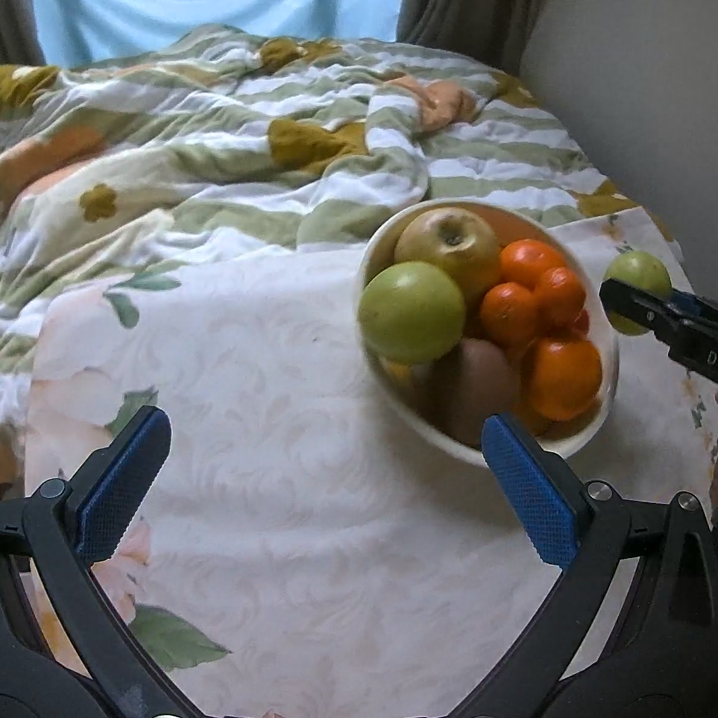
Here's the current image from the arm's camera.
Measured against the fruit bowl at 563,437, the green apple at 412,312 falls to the left in the image.
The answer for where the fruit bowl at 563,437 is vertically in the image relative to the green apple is down.
